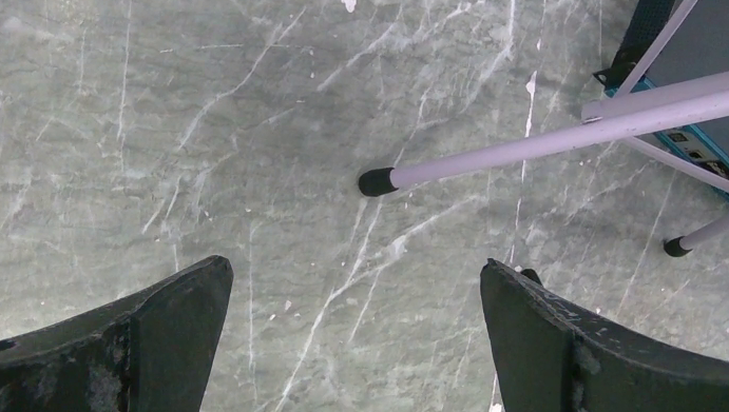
How much farther from the viewer is the spot at (678, 241) than the spot at (135, 123)? No need to be exact. 18 cm
Work out how far the spot at (218, 254) is from the spot at (416, 34). No need to be exact. 22 cm
Could you figure out which of the spot at (238, 405) and the spot at (416, 34) is farther away? the spot at (416, 34)
What depth does the camera see the spot at (218, 254) at? No need to be exact. 30 cm
From this vantage point, how far off is the spot at (260, 359)? No need to be exact. 31 cm
Checking: how far is the spot at (31, 8) from my camera right now? No need to be exact. 26 cm
Between the spot at (31, 8) and the spot at (135, 123), what's the distance? No need to be exact. 8 cm
